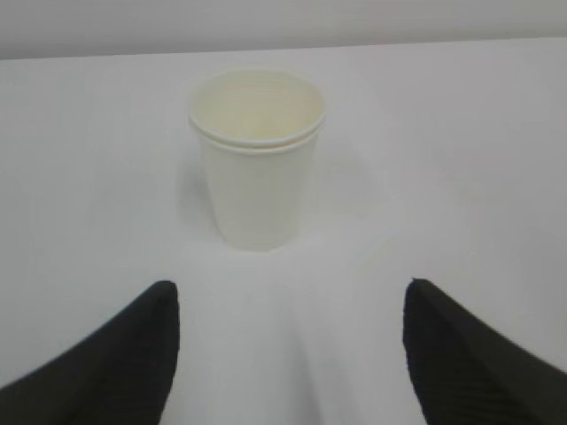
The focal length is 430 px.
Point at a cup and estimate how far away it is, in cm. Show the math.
Position in the image: (257, 119)
Edge pixels: (256, 68), (256, 250)
Apparent size = 250 - 68 = 182 px
Physical size ≈ 10.6 cm
Distance = focal length * physical size / apparent size = 430 * 10.6 / 182 = 25.0 cm
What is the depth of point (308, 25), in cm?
48.9
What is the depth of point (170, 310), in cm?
11.1
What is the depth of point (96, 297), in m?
0.235
